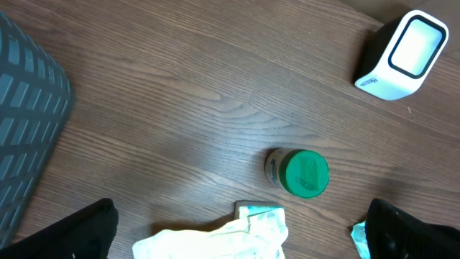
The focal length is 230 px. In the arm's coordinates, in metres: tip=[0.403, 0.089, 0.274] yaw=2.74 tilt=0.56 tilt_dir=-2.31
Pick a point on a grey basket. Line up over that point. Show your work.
Grey basket: pixel (37, 96)
Spot straight below the gripper: (193, 163)
Gap right in the image ≈ -0.161 m
Gap up in the image ≈ 0.074 m
Image right, in the arm's axes = (cos(yaw), sin(yaw)) = (cos(2.74), sin(2.74)) = (-0.920, 0.391)
Image up, in the arm's axes = (-sin(yaw), cos(yaw)) = (-0.391, -0.920)
Move = gap right × image right + gap up × image up = -0.161 × (-0.920, 0.391) + 0.074 × (-0.391, -0.920) = (0.119, -0.131) m
Target = tip + move = (0.403, 0.089) + (0.119, -0.131) = (0.522, -0.042) m
Length of the move = √(0.119² + (-0.131)²) = 0.177 m
Lined up before the move (within 0.02 m)? 0.177 ≥ 0.02, so no
